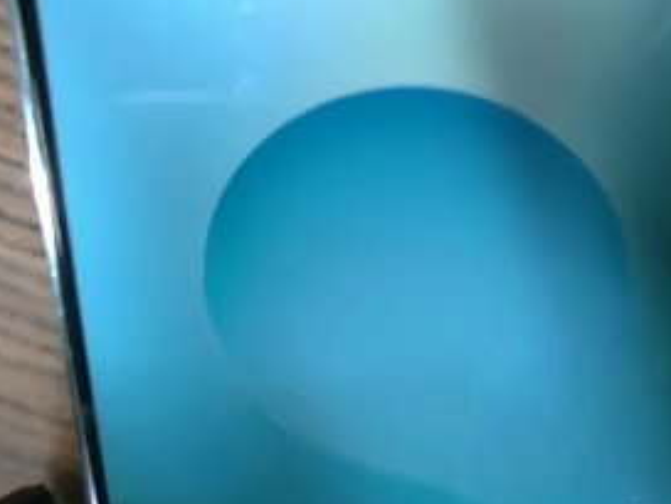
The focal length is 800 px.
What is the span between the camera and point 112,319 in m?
0.084

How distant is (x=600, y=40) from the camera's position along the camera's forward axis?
0.066 m

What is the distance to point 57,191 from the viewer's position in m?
0.081

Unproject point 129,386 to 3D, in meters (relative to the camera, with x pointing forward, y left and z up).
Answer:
(0.087, 0.021, -0.014)

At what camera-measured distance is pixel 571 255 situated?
0.074 metres

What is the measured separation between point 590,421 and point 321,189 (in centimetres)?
3.7

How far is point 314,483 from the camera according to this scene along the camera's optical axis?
0.291 ft

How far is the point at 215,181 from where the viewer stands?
0.076 metres

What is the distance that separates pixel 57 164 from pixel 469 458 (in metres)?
0.050

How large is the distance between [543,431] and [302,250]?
0.032m

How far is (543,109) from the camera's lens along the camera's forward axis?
69 millimetres

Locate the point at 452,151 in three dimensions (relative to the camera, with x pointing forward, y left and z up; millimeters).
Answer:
(72, -11, 9)

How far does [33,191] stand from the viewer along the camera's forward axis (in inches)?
3.46

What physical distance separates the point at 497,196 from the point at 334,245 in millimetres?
16

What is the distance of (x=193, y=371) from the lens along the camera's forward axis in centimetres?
8.5

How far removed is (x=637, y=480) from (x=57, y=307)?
0.067m

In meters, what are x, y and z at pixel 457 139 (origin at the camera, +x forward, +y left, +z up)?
(0.071, -0.011, 0.010)
